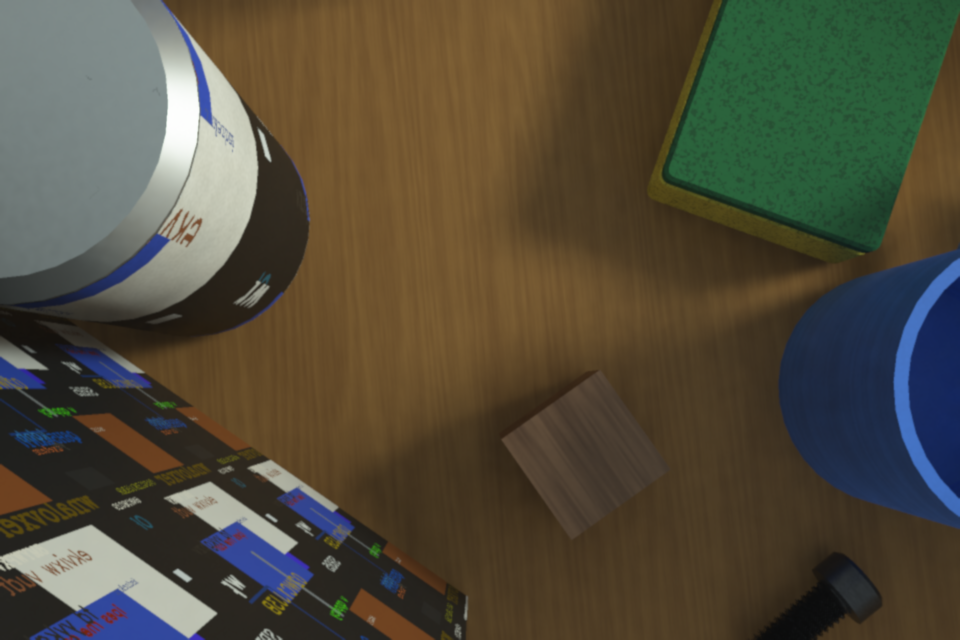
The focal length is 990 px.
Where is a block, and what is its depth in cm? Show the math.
Location: (584, 452)
Opposite edges: (547, 400), (621, 504)
Size in pixels = sqrt((621 - 547)^2 + (504 - 400)^2) = 128 px
True size ≈ 3.3 cm
Depth = focal length * true size / size in pixels = 990 * 3.3 / 128 = 25.5 cm
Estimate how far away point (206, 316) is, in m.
0.246
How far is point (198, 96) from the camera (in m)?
0.173
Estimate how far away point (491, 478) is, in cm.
28.5
